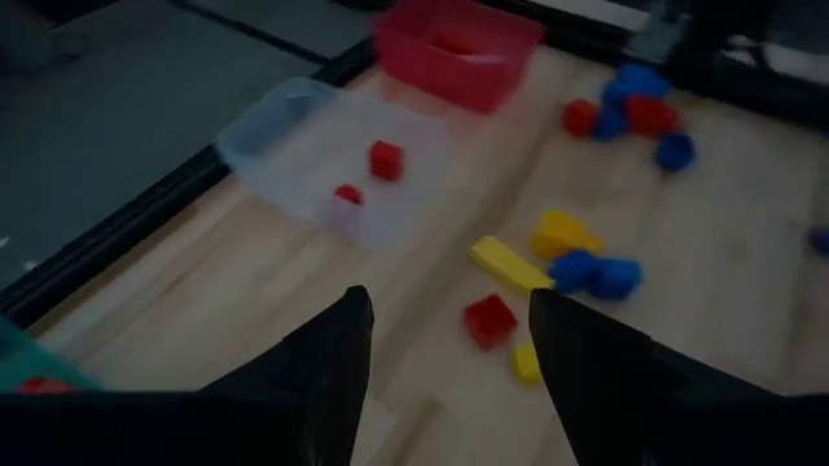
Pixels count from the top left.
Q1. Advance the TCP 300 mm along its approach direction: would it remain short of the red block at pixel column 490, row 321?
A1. no

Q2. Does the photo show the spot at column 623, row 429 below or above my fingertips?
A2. The spot at column 623, row 429 appears below the fingertips in the photo.

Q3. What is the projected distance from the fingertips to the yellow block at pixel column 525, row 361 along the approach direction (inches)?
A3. Along the gripper's pointing direction, the yellow block at pixel column 525, row 361 lies ahead of the fingertips by 6.5 in.

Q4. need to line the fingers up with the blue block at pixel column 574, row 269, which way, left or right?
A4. The lateral correction needed for the blue block at pixel column 574, row 269 is to the right.

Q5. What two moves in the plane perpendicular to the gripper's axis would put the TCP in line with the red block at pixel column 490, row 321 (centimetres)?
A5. To line the gripper up with the red block at pixel column 490, row 321 in its own frame, it should move 4.5 cm right and 11.6 cm down.

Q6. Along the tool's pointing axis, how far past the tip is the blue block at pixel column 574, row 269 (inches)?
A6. The forward offset of the blue block at pixel column 574, row 269 from the gripper's fingertips along the tool axis is 8.5 in.

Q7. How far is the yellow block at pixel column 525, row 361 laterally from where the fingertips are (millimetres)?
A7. The sideways correction needed to align the end effector with the yellow block at pixel column 525, row 361 is 70 mm right.

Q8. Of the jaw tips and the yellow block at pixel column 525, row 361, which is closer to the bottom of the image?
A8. The yellow block at pixel column 525, row 361 is nearer the bottom of the image than the jaw tips.

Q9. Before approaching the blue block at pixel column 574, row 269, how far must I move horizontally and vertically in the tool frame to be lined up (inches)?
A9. The in-plane displacement from the gripper axis to the blue block at pixel column 574, row 269 amounts to 4.6 in right and 3.4 in down.

